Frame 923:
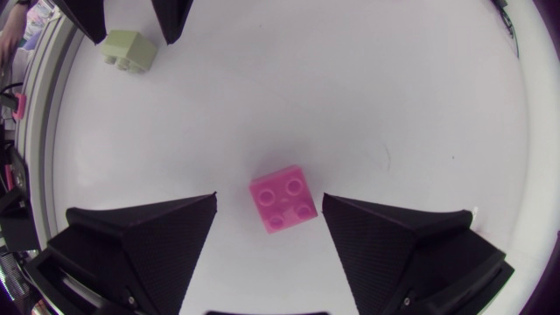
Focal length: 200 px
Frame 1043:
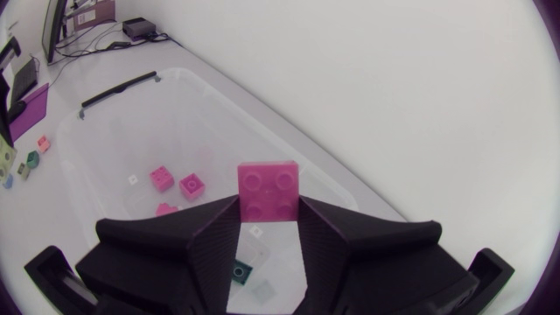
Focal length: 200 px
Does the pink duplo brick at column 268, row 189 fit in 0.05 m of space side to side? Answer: yes
